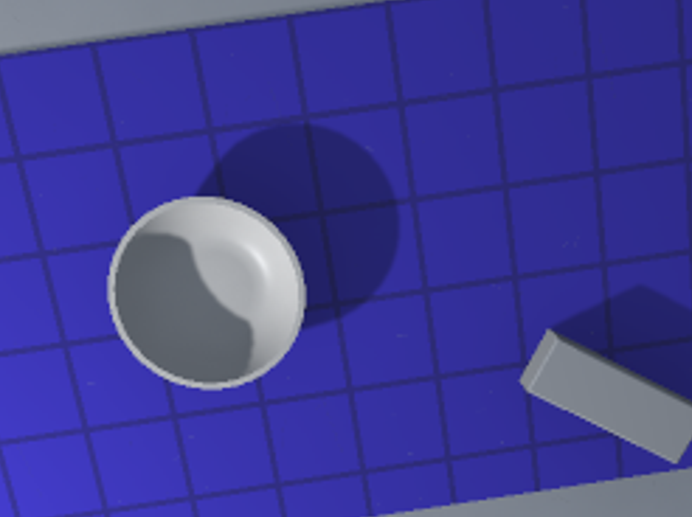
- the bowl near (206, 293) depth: 43.9 cm
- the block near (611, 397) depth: 42.7 cm
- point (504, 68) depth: 42.9 cm
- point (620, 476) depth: 45.5 cm
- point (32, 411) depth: 45.1 cm
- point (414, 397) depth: 45.0 cm
